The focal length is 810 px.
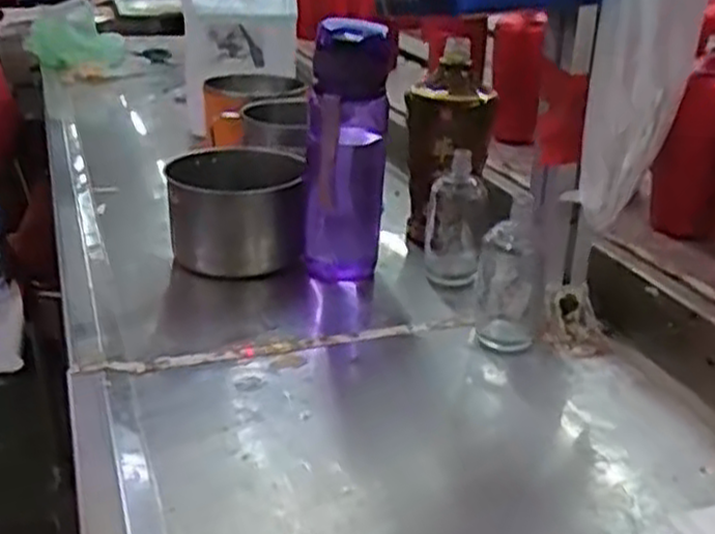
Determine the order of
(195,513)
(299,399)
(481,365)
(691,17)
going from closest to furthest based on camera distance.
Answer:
(195,513)
(691,17)
(299,399)
(481,365)

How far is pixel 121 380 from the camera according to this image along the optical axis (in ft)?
1.863

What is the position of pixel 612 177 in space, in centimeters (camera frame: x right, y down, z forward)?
(16.3, -5.7, 51.7)

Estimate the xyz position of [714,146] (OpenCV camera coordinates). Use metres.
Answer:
(0.327, -0.111, 0.742)

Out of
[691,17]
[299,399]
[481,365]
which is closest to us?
[691,17]

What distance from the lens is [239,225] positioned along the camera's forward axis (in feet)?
2.362

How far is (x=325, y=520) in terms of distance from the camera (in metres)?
0.458

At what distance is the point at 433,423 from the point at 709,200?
348mm

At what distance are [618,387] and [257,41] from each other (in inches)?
25.05

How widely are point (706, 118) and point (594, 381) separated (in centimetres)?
29.4

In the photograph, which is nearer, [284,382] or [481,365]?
[284,382]

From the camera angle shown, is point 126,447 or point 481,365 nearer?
point 126,447

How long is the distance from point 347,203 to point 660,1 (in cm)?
32.7

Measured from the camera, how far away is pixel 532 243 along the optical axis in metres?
0.646

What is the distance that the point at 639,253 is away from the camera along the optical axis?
74.0 cm

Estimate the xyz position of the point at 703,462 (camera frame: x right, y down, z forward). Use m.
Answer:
(0.227, 0.128, 0.530)

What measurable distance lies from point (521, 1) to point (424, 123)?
0.929 feet

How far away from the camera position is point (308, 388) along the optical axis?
0.586 m

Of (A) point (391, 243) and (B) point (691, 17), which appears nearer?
(B) point (691, 17)

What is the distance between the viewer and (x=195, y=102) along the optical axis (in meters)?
1.245

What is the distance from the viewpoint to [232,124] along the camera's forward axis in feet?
3.041

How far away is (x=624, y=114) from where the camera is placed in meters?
0.507

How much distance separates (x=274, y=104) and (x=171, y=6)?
0.803m
